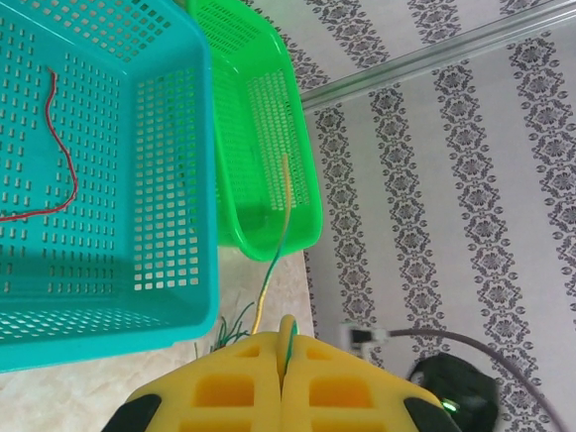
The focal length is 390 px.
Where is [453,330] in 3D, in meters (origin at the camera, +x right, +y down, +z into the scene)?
(0.311, 0.215, 0.738)

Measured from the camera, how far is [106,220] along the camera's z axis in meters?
0.411

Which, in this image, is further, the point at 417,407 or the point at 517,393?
the point at 517,393

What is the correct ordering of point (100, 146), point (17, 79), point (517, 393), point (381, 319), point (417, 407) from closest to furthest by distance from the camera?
point (417, 407), point (17, 79), point (100, 146), point (517, 393), point (381, 319)

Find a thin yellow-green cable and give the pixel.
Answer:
(288, 198)

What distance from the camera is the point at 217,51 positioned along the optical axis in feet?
2.089

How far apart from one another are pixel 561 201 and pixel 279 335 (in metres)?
0.752

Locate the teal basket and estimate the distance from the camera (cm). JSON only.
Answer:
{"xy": [167, 298], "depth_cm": 39.1}

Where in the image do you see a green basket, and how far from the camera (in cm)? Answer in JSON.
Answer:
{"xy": [266, 100], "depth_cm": 69.5}

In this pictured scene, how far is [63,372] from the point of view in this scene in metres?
0.346

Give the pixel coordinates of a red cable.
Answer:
(68, 160)

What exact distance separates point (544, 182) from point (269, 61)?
0.527 meters

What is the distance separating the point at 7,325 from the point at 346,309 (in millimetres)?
671

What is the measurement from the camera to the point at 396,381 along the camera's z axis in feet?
0.228

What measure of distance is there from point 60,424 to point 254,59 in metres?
0.590

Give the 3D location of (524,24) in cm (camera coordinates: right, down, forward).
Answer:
(42.6, -34.5, 70.1)

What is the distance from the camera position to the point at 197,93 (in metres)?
0.437

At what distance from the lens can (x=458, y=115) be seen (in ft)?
2.507

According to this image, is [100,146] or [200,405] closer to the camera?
[200,405]

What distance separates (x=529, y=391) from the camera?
2.198 ft

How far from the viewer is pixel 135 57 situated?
0.451 m
